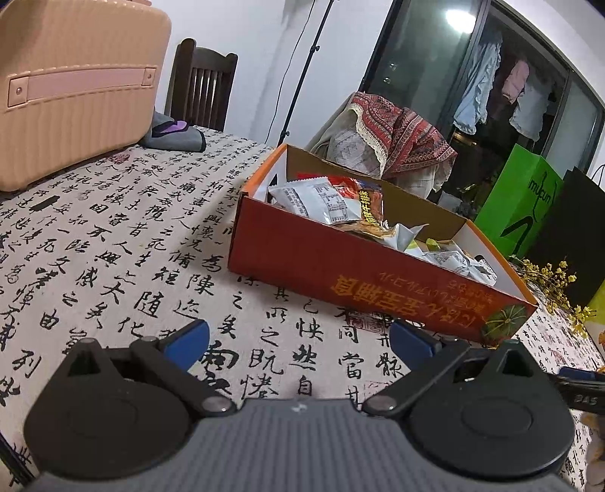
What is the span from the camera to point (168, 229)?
0.824ft

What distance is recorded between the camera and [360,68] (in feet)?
5.128

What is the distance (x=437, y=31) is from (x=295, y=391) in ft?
7.555

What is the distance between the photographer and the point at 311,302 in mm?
237

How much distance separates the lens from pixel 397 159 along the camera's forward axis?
3.444 ft

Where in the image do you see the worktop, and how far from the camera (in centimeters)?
(125, 235), 22.4 centimeters

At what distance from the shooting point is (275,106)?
163.3 cm

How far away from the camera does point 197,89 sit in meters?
0.779

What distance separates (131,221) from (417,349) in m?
0.265

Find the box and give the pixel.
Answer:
[340,265]

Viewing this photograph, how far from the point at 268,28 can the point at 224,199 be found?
4.639ft

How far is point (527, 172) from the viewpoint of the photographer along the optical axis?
18.49 inches

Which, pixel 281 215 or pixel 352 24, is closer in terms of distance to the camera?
pixel 281 215

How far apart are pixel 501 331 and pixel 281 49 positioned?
1852 millimetres

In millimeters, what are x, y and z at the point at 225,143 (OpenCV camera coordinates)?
(-157, -230, 553)

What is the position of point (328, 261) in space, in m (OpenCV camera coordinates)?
(0.022, 0.007, 0.217)

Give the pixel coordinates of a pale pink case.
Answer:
(72, 87)

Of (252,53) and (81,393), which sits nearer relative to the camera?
(81,393)

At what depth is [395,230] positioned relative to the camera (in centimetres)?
21.5

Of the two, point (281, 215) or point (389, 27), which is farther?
point (389, 27)
